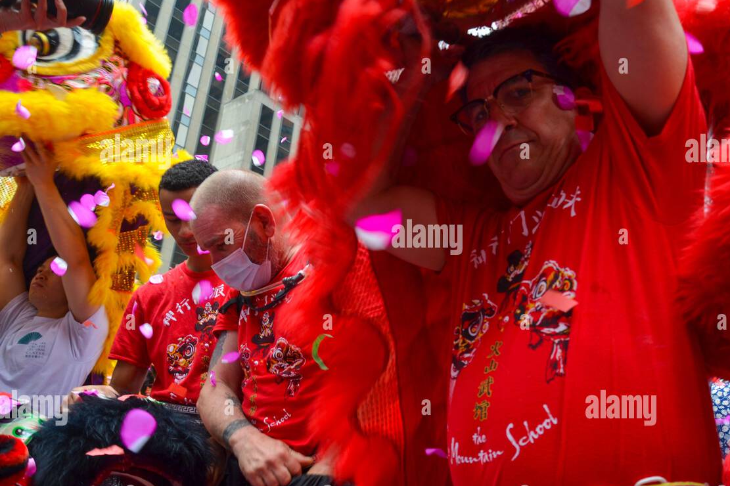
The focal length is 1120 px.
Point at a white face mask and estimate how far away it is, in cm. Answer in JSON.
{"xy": [244, 268], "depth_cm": 237.4}
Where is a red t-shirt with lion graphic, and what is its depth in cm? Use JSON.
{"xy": [581, 330], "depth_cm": 154.2}
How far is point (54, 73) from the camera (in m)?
2.85
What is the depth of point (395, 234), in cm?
179.0
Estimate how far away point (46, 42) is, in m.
2.85
